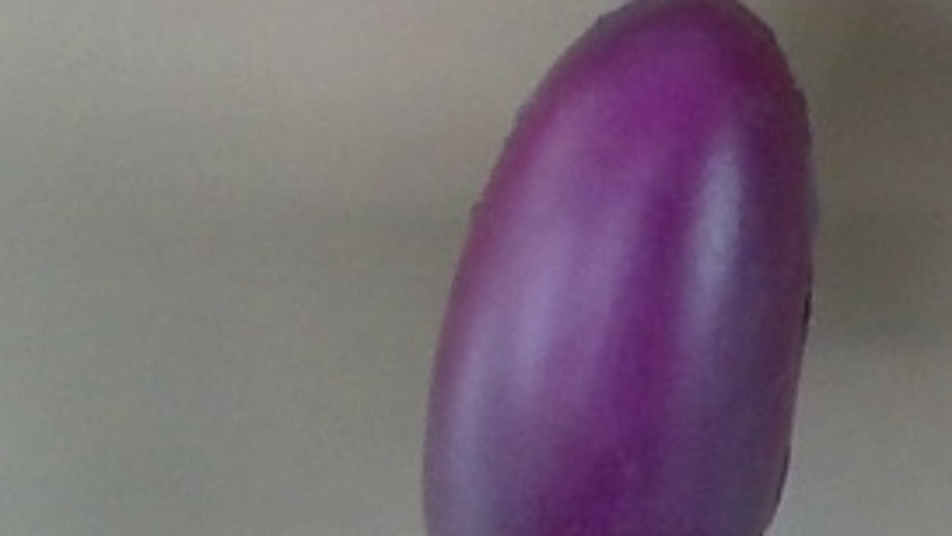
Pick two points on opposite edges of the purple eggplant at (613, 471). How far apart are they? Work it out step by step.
Physical span ≈ 3.9 cm
Edge pixels: (428, 447), (778, 494)
Span in pixels = √((778 − 428)² + (494 − 447)²) = 353 px
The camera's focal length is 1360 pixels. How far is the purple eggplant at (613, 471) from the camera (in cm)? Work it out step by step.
Distance = focal length × physical span / span in pixels = 1360 × 3.9 / 353 = 15.0 cm
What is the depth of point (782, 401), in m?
0.15
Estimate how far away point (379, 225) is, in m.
0.28
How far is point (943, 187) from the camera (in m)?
0.27
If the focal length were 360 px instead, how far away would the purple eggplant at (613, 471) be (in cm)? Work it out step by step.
Distance = focal length × physical span / span in pixels = 360 × 3.9 / 353 = 4.0 cm
